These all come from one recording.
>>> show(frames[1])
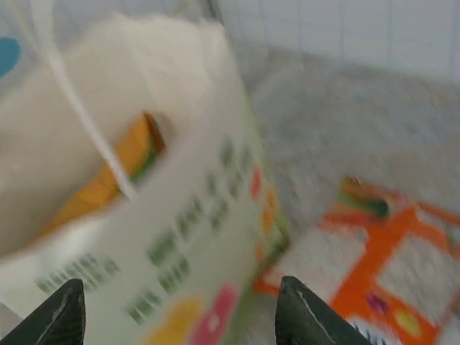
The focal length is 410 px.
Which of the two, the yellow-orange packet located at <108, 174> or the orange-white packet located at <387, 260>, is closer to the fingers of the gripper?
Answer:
The yellow-orange packet — that one's closer.
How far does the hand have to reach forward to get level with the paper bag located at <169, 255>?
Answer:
Still 4.0 inches.
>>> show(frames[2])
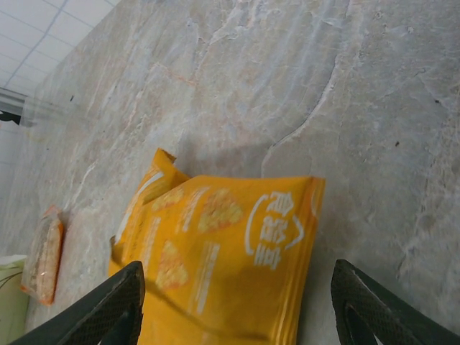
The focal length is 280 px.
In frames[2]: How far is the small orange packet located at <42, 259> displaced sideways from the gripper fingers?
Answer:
7.9 inches left, more or less.
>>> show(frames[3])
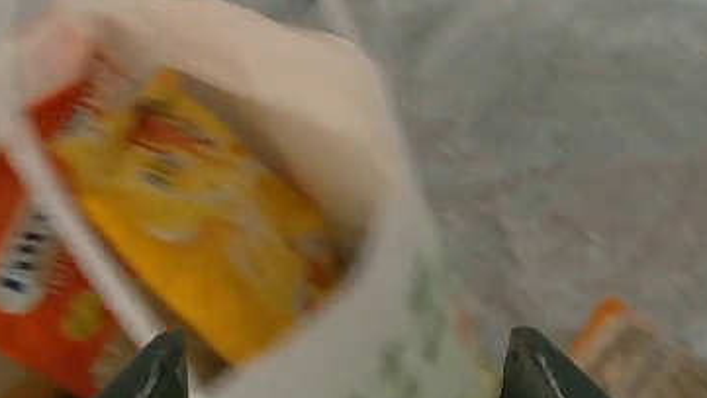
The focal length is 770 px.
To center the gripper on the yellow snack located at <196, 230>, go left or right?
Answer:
Left.
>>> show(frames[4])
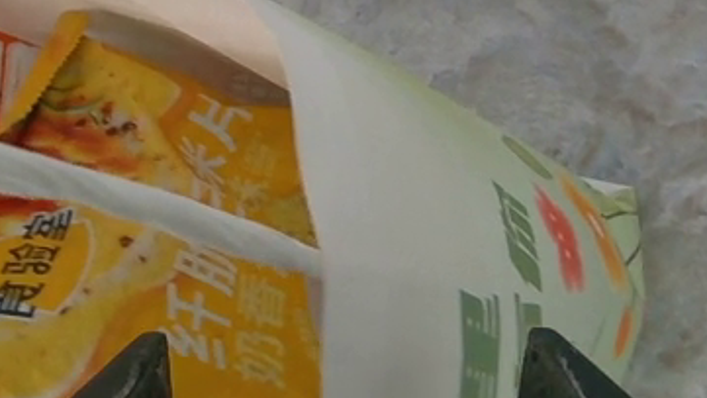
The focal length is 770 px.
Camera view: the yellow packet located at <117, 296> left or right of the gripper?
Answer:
Left, judging by the image.
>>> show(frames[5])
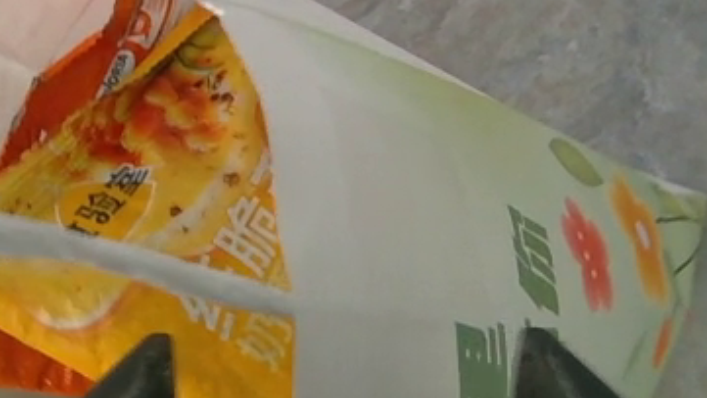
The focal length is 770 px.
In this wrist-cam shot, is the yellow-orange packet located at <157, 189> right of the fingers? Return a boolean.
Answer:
False
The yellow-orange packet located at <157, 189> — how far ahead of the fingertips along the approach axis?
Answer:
Estimated 4.1 inches.
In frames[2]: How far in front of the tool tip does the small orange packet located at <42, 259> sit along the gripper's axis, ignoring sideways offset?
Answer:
Close to 5.7 inches.
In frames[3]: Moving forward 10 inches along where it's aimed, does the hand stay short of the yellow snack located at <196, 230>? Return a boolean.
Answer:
False
